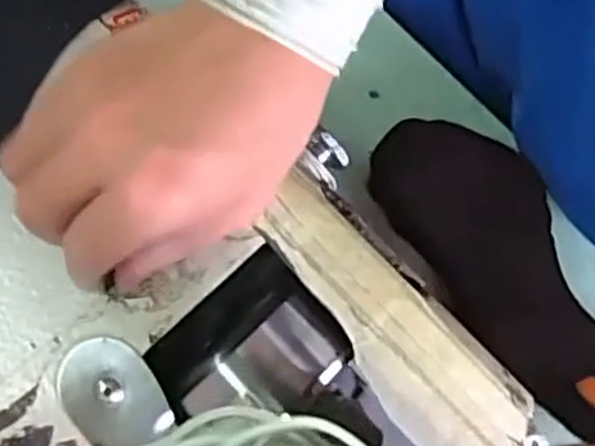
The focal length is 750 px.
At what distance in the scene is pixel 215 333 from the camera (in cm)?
30.5

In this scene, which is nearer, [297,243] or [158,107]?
[158,107]

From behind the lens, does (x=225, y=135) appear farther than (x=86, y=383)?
No

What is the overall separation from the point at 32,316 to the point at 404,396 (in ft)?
0.486

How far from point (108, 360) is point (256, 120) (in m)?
0.118

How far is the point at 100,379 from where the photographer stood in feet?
0.963

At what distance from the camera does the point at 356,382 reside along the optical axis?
305 mm

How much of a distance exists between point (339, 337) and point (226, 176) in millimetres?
98

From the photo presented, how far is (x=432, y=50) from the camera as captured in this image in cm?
46.8

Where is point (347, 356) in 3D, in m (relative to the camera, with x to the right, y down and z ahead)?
(0.018, 0.051, 0.309)

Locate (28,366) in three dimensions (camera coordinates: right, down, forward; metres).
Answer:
(-0.106, 0.057, 0.291)

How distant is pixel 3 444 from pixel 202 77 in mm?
164

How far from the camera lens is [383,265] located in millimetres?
317

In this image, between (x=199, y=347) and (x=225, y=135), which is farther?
(x=199, y=347)

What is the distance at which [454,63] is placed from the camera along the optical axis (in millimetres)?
472

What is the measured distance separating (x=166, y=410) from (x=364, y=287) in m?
0.092

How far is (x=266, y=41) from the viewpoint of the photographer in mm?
241

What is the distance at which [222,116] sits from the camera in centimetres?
23.5

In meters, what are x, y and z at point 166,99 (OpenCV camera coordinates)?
(-0.041, -0.039, 0.232)

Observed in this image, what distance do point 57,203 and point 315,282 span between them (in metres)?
0.111

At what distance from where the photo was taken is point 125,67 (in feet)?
0.790
